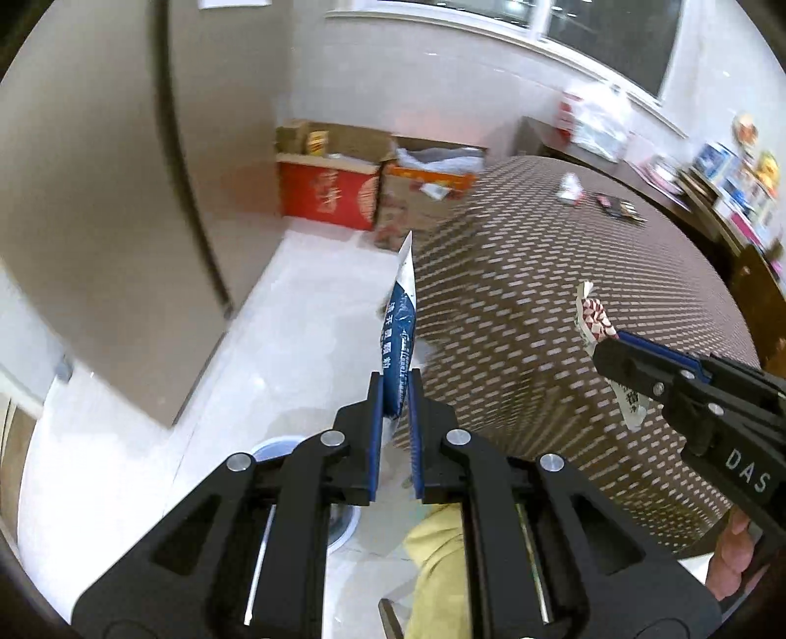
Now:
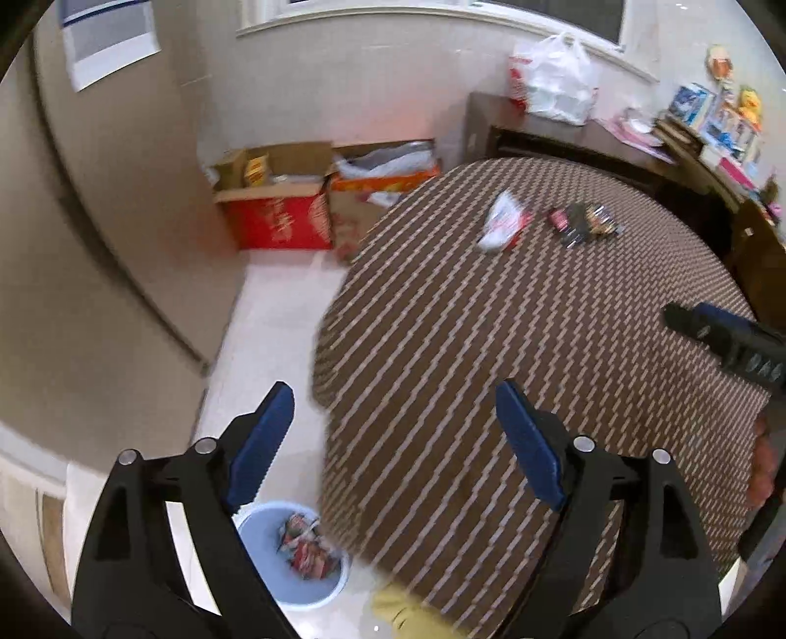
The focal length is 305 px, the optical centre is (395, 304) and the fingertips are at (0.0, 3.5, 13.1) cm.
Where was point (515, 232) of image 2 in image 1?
[578, 198]
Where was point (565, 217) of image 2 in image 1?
[608, 201]
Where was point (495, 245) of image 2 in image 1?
[567, 199]
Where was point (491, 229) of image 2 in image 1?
[564, 190]
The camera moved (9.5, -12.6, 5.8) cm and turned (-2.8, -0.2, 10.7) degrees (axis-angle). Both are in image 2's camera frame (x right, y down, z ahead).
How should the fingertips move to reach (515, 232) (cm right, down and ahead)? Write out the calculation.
Same point in image 1: (578, 198)
Lens distortion: too large to triangulate
Estimated depth ≈ 24.8 cm
Right of the camera ≈ 10.5 cm
Down from the camera ≈ -6.3 cm
Offset = (right, down, depth) − fingertips = (10.5, -6.3, 24.8) − (0.0, 3.5, 13.1) = (10.5, -9.8, 11.7) cm
Between the fingers? no
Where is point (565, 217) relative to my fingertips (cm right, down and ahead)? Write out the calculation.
Same point in image 1: (608, 201)
Lens distortion: too large to triangulate
Estimated depth ≈ 26.9 cm
Right of the camera ≈ 17.5 cm
Down from the camera ≈ -9.0 cm
Offset = (right, down, depth) − fingertips = (17.5, -9.0, 26.9) − (0.0, 3.5, 13.1) = (17.5, -12.5, 13.8) cm
Between the fingers? no
